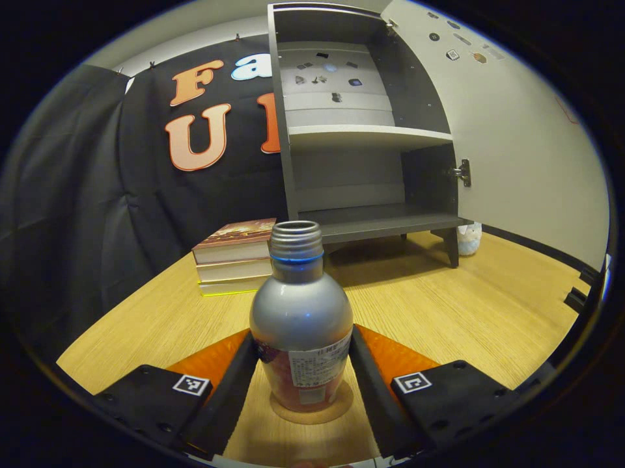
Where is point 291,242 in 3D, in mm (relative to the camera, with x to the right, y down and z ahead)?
(-10, 5, 100)

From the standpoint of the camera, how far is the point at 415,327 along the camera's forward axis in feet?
0.867

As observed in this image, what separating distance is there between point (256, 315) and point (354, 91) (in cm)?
76.8

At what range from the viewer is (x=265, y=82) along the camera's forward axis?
2.178 ft

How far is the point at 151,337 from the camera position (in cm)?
24.2

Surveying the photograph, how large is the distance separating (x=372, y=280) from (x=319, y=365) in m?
0.358

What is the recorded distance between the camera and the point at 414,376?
63mm

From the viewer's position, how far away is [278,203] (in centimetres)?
78.2

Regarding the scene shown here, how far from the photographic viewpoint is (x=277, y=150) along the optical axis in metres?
0.729

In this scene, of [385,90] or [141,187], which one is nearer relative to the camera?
[385,90]

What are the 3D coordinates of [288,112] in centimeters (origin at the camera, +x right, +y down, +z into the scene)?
(-6.8, -43.5, 54.6)

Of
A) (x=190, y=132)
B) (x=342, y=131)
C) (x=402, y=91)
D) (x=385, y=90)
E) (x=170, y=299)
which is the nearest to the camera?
(x=342, y=131)

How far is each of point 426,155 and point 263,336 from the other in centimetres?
57.1

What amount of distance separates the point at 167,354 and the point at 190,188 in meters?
0.755

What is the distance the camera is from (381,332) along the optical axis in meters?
0.269

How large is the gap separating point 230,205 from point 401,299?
0.712 metres

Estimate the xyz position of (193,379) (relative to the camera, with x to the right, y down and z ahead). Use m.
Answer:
(-0.053, 0.076, 0.060)

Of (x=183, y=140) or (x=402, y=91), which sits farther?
(x=183, y=140)

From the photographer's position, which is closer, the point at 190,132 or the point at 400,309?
the point at 400,309

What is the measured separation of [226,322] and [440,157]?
604mm

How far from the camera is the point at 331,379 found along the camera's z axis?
10.7 cm

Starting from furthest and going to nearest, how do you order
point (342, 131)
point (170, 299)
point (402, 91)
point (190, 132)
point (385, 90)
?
1. point (190, 132)
2. point (385, 90)
3. point (402, 91)
4. point (170, 299)
5. point (342, 131)

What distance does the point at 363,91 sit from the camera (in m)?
0.545
